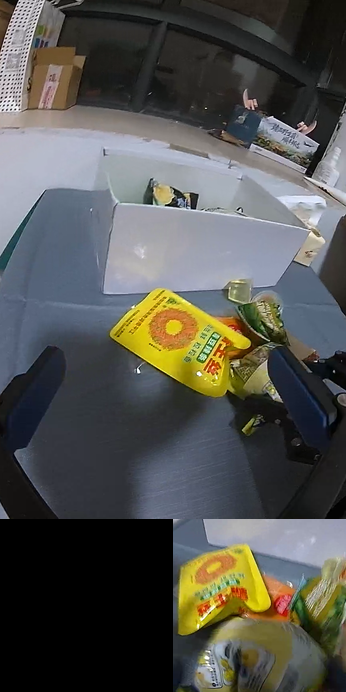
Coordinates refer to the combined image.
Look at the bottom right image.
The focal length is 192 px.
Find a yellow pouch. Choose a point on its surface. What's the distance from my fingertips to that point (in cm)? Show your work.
Where the fingertips would meet: at (255, 657), depth ≈ 12.9 cm
Yellow pouch: at (220, 589), depth ≈ 15.8 cm
Forward = object depth − fingertip depth = 15.8 − 12.9 = 2.9 cm
Right of the fingertips ≈ -2.9 cm
Down from the fingertips ≈ -4.9 cm
Straight-line distance = √(forward² + right² + down²) = √(2.9² + (-2.9)² + (-4.9)²) = 6.4 cm
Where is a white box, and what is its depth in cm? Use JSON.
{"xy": [313, 521], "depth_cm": 18.1}
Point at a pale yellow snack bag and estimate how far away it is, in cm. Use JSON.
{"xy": [260, 682], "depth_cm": 8.4}
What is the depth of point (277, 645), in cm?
9.0
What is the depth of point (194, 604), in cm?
16.2
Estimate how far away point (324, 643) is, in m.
0.121
